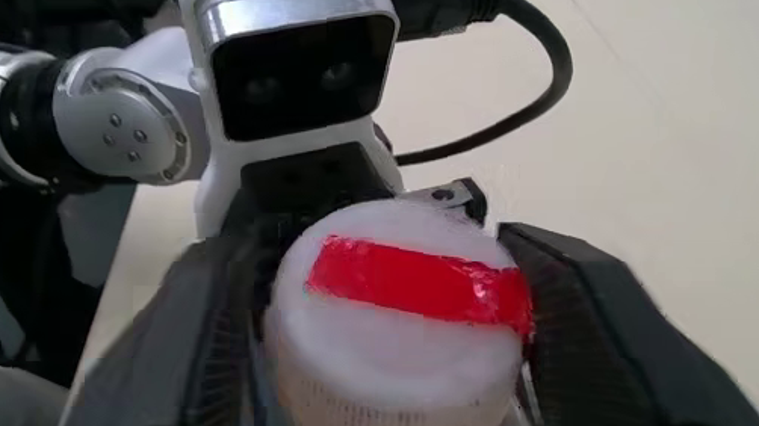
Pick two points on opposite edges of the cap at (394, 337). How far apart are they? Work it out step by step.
Physical size ≈ 3.6 cm
Endpoints: (270, 304), (517, 370)
Size in pixels = √((517 − 270)² + (370 − 304)²) = 256 px
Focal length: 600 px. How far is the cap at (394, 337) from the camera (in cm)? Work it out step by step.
Depth = focal length × physical size ÷ size in pixels = 600 × 3.6 ÷ 256 = 8.4 cm
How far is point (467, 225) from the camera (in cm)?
9.5
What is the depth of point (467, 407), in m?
0.08
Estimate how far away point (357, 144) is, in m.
0.16
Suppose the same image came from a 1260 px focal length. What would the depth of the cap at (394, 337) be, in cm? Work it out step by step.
Depth = focal length × physical size ÷ size in pixels = 1260 × 3.6 ÷ 256 = 17.7 cm
